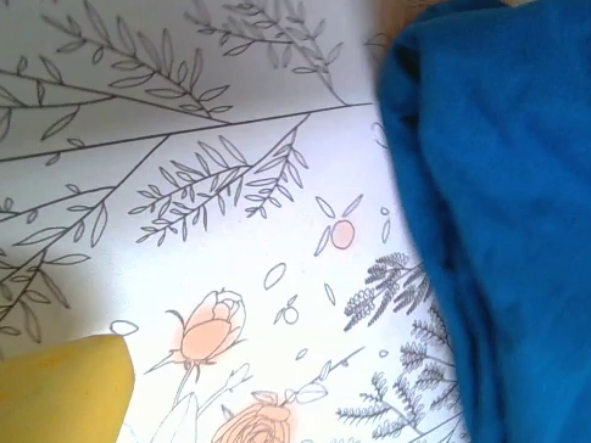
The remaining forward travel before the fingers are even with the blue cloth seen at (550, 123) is 6.2 cm.
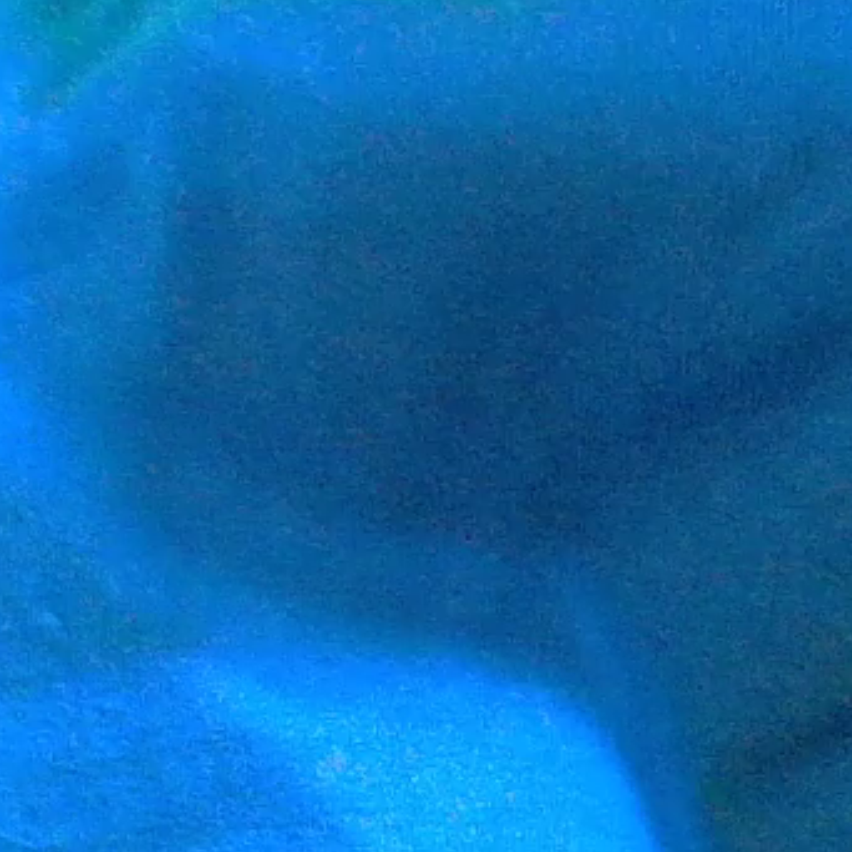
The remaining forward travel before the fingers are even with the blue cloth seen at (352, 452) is 5.8 cm.
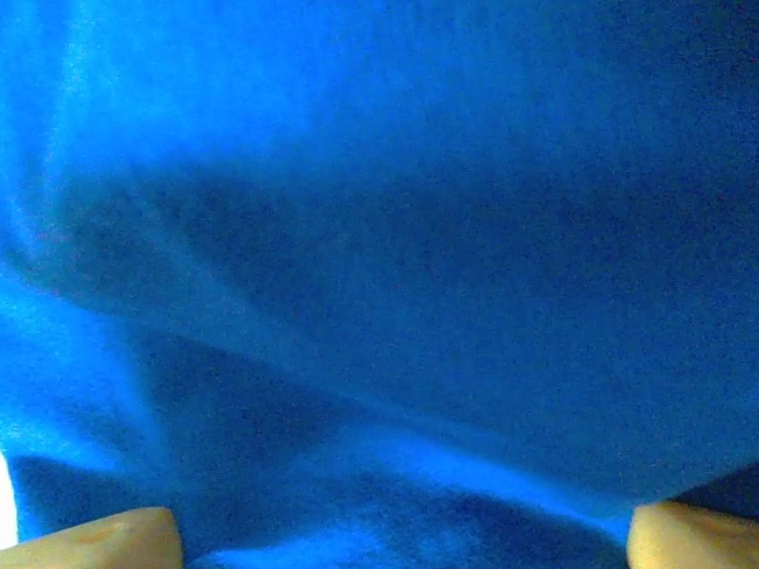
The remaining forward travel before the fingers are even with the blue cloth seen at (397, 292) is 1.1 cm.
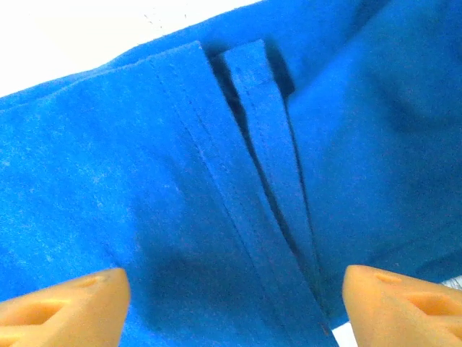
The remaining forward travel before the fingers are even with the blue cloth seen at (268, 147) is 3.8 cm.
